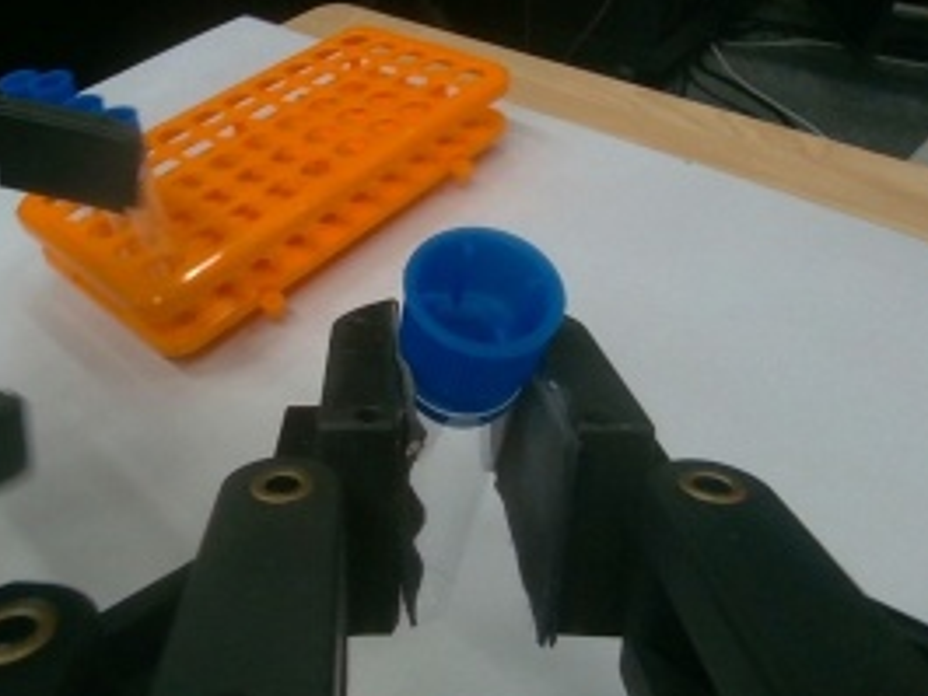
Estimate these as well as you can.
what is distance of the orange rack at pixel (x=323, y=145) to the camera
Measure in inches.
15 inches
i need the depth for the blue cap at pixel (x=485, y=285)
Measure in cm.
9 centimetres
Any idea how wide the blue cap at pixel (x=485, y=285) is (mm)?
17 millimetres
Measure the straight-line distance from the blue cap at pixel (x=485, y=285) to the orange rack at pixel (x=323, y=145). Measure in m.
0.30 metres
